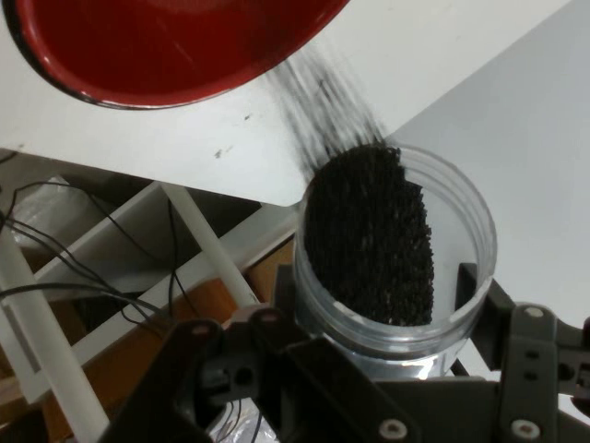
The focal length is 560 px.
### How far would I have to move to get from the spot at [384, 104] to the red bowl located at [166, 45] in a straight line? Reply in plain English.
The distance is about 39.0 centimeters.

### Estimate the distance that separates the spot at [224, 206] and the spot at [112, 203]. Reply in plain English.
Around 37.1 centimeters, point to point.

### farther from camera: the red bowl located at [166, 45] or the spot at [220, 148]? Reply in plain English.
The spot at [220, 148].

